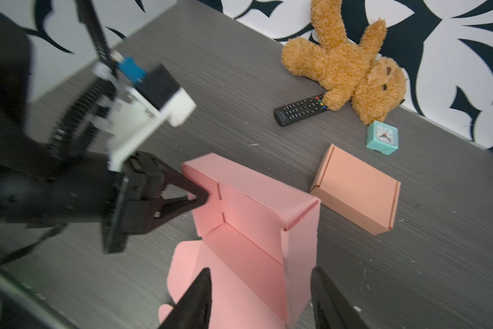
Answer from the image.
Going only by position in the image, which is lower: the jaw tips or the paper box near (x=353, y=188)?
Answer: the jaw tips
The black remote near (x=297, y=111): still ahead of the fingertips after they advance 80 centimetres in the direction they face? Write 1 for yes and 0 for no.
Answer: 0
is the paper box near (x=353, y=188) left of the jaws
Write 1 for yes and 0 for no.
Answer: 0
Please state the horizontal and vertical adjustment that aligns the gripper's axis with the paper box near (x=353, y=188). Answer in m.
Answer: right 0.17 metres; down 0.11 metres
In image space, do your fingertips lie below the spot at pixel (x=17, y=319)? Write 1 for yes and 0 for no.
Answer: 0
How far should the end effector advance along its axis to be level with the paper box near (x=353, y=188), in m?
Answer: 0.25 metres
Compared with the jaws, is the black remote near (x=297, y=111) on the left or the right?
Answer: right
